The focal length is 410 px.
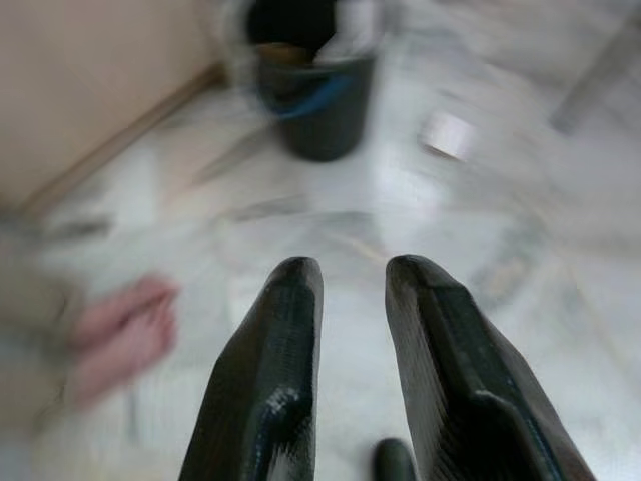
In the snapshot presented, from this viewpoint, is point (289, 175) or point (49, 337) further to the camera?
point (289, 175)

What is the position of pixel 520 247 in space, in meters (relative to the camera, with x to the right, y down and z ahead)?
(0.389, 0.020, 0.810)

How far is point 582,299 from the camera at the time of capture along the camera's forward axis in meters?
0.765

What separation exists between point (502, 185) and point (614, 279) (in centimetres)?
27.4

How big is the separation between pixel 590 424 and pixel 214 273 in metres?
0.708

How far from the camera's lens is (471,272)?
0.791 m

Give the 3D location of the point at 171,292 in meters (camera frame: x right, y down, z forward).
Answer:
(-0.300, 0.108, 0.796)

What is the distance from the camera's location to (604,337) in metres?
0.726

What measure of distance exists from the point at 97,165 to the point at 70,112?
142 millimetres

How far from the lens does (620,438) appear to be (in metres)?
0.641

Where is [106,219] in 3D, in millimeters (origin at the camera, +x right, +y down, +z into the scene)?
(-486, -37, 905)

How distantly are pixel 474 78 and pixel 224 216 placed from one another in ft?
2.235

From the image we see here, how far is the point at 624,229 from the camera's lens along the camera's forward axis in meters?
0.814

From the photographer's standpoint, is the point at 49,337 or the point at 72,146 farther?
the point at 72,146

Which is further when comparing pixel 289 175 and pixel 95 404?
pixel 289 175

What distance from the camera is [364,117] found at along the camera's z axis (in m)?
0.861

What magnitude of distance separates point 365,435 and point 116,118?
0.799 metres

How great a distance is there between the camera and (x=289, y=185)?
895mm

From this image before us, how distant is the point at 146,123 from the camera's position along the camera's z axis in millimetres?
954

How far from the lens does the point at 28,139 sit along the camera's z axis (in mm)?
782

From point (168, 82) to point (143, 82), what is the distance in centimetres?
6.2
